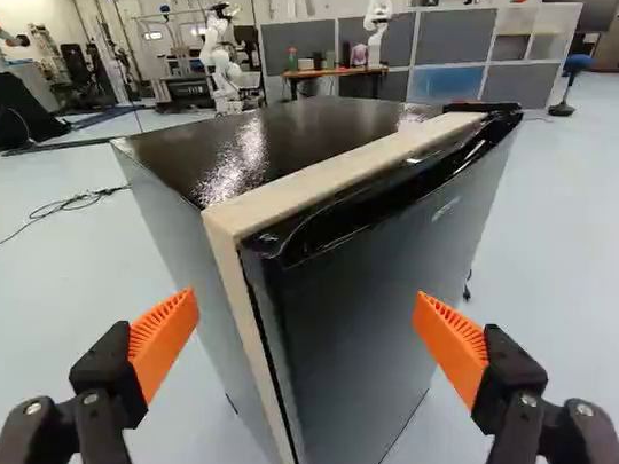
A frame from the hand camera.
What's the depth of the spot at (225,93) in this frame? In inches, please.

104.9

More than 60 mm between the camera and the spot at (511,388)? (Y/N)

Y

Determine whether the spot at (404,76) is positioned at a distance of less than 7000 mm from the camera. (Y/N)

Y

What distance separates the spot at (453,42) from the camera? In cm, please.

310.8

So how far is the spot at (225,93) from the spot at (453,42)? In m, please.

2.625

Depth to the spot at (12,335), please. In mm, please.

1128

